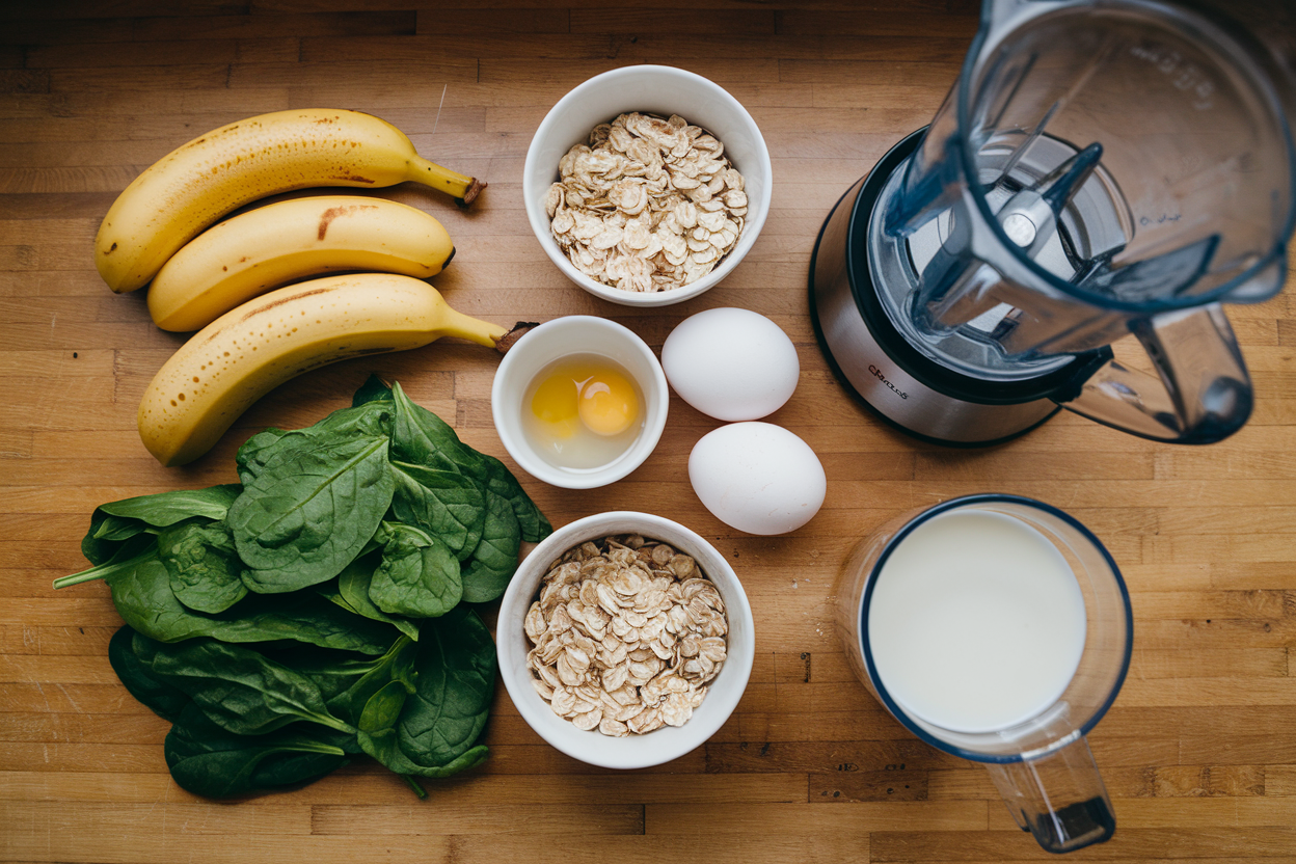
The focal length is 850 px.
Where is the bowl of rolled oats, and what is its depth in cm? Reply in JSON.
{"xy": [625, 639], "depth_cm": 36.4}
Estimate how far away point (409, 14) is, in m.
0.411
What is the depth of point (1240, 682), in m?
0.405
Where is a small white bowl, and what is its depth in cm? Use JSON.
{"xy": [594, 738], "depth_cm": 35.9}
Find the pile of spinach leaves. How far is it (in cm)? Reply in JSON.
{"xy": [319, 598], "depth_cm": 37.3}
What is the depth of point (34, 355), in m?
0.408
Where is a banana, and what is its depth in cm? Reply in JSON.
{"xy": [250, 179], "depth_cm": 39.4}
